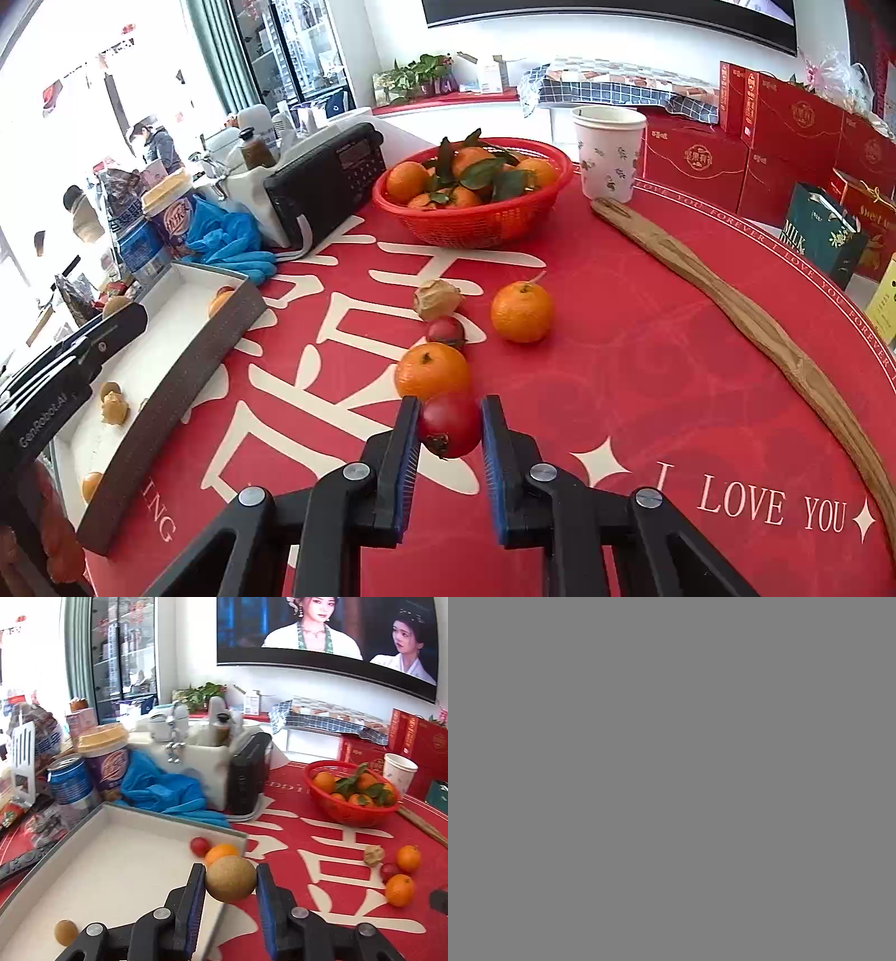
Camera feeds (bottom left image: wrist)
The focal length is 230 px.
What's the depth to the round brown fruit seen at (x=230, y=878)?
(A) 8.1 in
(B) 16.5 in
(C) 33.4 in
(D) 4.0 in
D
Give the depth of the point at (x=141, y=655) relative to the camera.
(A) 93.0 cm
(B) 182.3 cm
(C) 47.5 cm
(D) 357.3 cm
B
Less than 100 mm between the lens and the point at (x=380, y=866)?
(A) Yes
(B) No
B
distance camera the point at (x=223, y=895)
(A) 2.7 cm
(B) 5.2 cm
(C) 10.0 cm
C
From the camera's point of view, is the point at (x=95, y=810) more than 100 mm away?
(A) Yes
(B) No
A
